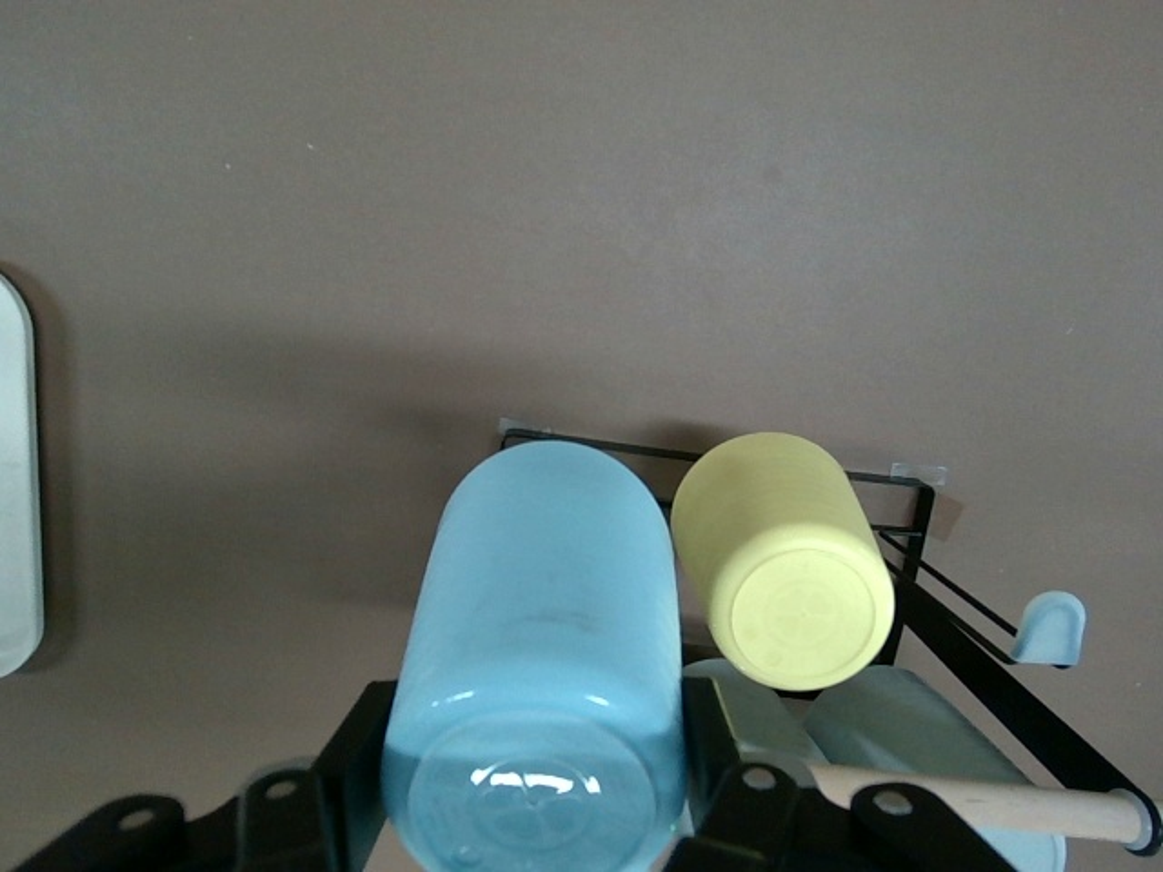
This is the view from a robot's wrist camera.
Would the yellow cup lead if the light blue tumbler and the yellow cup got reeled in toward the camera together?
Answer: No.
Would shifting the light blue tumbler to the right, in the camera's view, reduce its clearance from the yellow cup?
Answer: Yes.
If something moved straight from the lens to each object at the same pace, which trip, to the light blue tumbler or the yellow cup, would be slower?
Answer: The yellow cup.
With the camera turning leftward, would whatever is at the centre of the current view leave the shot earlier or later than the yellow cup?
Answer: Later.
